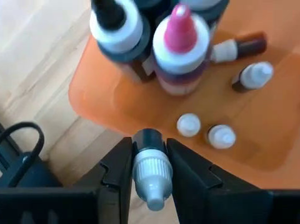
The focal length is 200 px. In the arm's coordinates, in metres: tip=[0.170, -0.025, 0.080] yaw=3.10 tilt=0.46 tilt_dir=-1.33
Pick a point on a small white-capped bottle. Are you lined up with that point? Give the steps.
Small white-capped bottle: at (149, 168)
Where the gripper would land: (152, 148)
Error right in the picture ≈ 0.000 m
Error up in the picture ≈ -0.005 m
Picture right, in the arm's axes = (cos(yaw), sin(yaw)) = (cos(3.10), sin(3.10)) = (-0.999, 0.042)
Picture up, in the arm's axes = (-sin(yaw), cos(yaw)) = (-0.042, -0.999)
Move = error right * picture right + error up * picture up = 0.000 * (-0.999, 0.042) + (-0.005) * (-0.042, -0.999) = (0.000, 0.005) m
Target = tip + move = (0.170, -0.025) + (0.000, 0.005) = (0.170, -0.020) m
Length of the move = sqrt(0.000^2 + 0.005^2) = 0.005 m
Lined up (within 0.02 m)? 0.005 < 0.02, so yes
